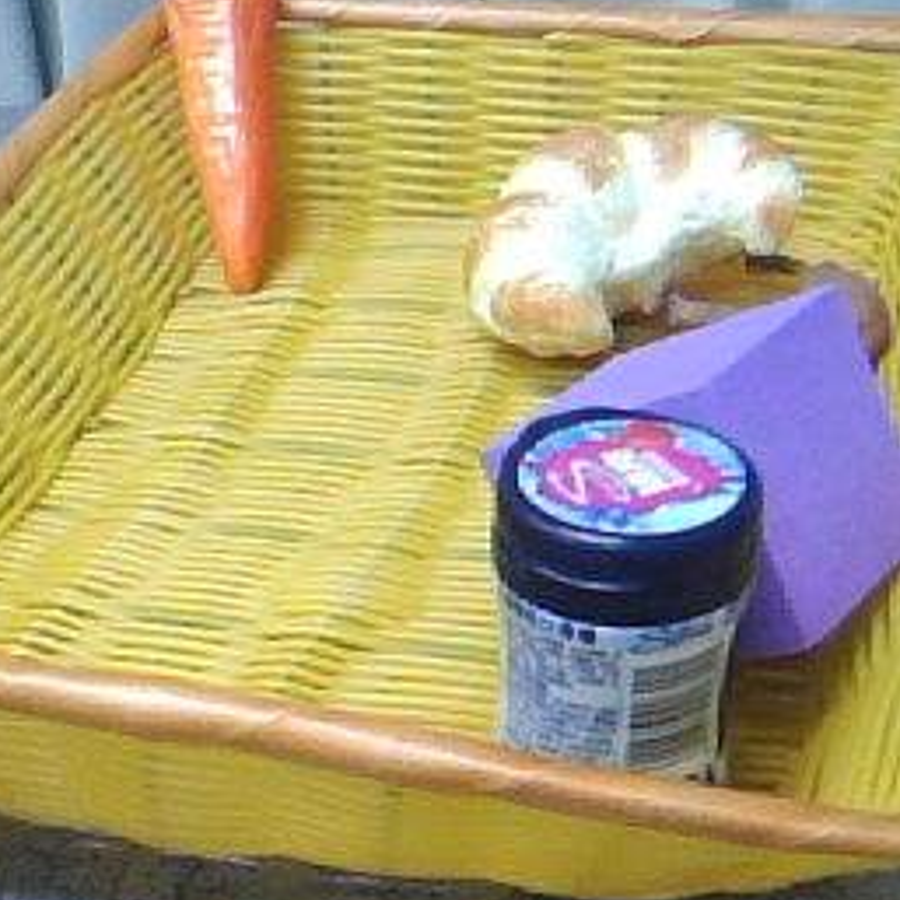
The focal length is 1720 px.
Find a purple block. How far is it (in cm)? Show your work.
Pixel: (775, 379)
Edges: (678, 336), (883, 580)
Apparent span = √((883 − 678)² + (580 − 336)²) = 319 px
Real span ≈ 6.8 cm
Depth = focal length × real span / apparent span = 1720 × 6.8 / 319 = 36.7 cm
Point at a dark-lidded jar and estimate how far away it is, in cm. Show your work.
Pixel: (628, 527)
Edges: (500, 569), (742, 609)
Apparent span = √((742 − 500)² + (609 − 569)²) = 245 px
Real span ≈ 4.4 cm
Depth = focal length × real span / apparent span = 1720 × 4.4 / 245 = 30.9 cm
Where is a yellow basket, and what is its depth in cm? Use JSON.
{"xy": [82, 537], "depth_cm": 45.9}
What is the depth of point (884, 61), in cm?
55.5
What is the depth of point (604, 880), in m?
0.325
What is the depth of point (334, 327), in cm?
55.0
